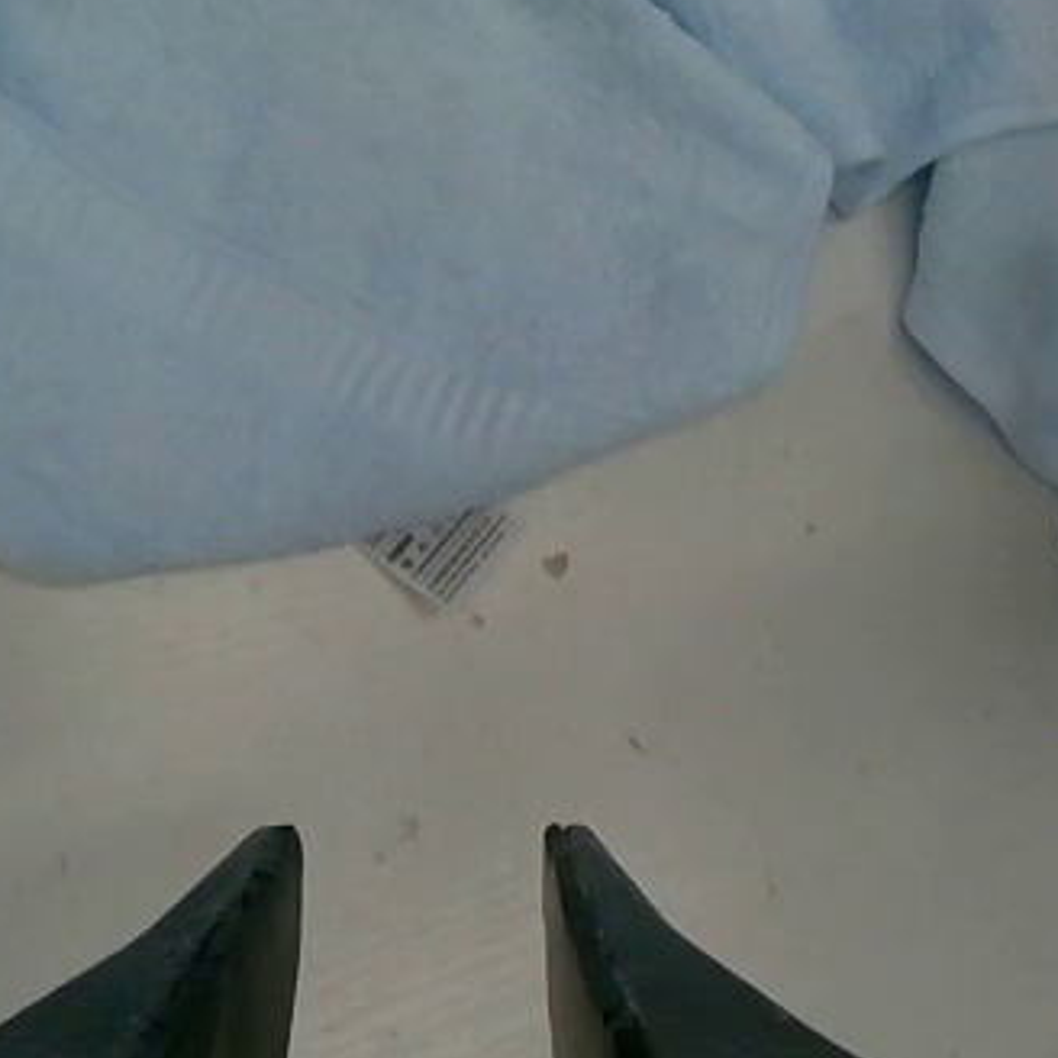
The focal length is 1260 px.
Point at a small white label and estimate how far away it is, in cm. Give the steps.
Position in the image: (433, 562)
Endpoints: (435, 523), (456, 601)
Apparent span = √((456 - 435)² + (601 - 523)²) = 81 px
Real span ≈ 1.8 cm
Distance = focal length × real span / apparent span = 1260 × 1.8 / 81 = 28.0 cm
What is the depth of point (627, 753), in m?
0.30
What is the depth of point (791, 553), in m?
0.32
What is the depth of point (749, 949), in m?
0.31
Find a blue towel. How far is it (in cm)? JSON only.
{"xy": [198, 201], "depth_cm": 26.5}
